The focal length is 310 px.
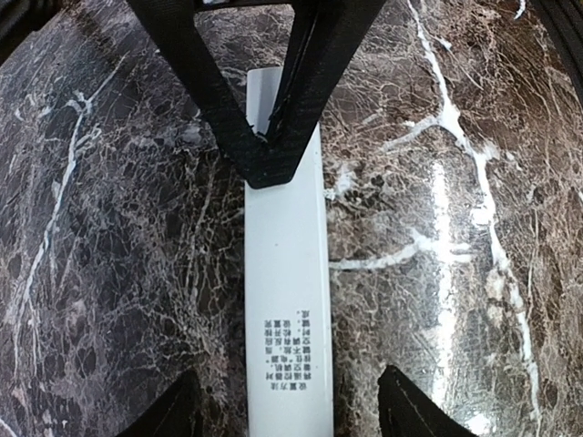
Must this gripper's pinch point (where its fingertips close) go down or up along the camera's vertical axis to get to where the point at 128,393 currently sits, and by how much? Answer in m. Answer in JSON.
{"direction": "down", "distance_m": 0.031}

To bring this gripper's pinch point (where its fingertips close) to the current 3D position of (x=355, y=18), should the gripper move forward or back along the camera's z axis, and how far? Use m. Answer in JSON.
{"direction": "back", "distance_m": 0.026}

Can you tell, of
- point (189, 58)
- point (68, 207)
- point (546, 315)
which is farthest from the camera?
point (68, 207)

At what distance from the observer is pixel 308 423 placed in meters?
0.088

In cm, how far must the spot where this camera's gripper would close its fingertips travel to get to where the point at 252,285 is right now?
3.6

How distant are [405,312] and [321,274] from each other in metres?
0.048

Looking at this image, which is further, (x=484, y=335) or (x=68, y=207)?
(x=68, y=207)

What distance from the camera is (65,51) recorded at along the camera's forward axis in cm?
19.3

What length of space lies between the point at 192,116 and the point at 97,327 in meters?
0.120

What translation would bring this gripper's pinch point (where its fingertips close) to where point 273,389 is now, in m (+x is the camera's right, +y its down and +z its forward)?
(-0.006, 0.001, 0.000)

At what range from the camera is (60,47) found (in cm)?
19.6

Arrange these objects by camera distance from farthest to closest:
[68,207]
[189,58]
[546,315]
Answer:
[68,207]
[546,315]
[189,58]

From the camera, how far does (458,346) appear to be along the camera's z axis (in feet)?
0.370

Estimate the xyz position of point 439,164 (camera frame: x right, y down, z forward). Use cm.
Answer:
(7.3, -2.6, 13.3)

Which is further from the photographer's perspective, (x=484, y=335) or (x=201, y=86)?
(x=484, y=335)

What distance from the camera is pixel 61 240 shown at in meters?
0.147

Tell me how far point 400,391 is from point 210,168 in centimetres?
12.2

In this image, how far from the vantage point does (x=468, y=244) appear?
12.3 centimetres

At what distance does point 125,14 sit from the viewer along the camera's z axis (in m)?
0.192

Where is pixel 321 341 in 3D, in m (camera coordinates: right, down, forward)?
(0.012, 0.039, 0.094)

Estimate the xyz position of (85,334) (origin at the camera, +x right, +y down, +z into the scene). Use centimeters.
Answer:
(-10.3, 6.0, 13.2)

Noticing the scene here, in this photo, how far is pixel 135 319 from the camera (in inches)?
5.19

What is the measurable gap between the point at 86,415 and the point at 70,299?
0.065 metres

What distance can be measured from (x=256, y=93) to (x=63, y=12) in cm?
29.0

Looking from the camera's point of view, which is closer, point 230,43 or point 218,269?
point 218,269

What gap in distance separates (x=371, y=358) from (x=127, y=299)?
0.373 feet

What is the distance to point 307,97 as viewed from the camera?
8.4 centimetres
